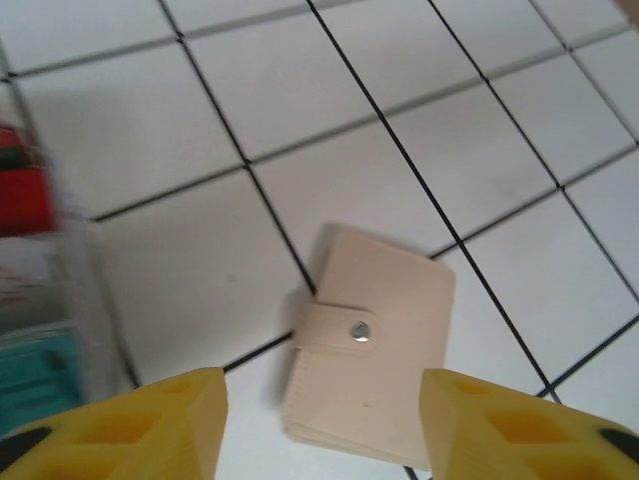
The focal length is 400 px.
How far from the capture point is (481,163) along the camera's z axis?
0.274m

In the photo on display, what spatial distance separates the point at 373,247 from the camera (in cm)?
23.3

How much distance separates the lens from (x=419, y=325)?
0.225 meters

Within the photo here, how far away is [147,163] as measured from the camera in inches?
8.74

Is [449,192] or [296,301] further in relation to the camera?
[449,192]

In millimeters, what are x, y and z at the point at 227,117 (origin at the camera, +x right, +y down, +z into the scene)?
(-56, -77, 242)

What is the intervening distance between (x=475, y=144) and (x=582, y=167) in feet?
0.294

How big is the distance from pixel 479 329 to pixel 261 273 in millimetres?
133

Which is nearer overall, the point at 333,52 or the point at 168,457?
the point at 168,457

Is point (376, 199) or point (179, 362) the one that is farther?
point (376, 199)

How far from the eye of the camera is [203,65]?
250 millimetres

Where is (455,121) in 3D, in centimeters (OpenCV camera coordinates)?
(9.9, -8.6, 28.1)

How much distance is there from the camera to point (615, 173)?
0.982 feet

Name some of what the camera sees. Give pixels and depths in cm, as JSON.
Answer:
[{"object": "snap strap", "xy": [344, 331], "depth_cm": 21.3}, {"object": "card holder", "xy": [374, 350], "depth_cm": 21.4}]

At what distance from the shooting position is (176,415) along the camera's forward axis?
6.8 centimetres

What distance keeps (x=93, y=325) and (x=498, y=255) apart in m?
0.230

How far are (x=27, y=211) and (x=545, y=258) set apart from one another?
0.287m

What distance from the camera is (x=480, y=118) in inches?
11.30
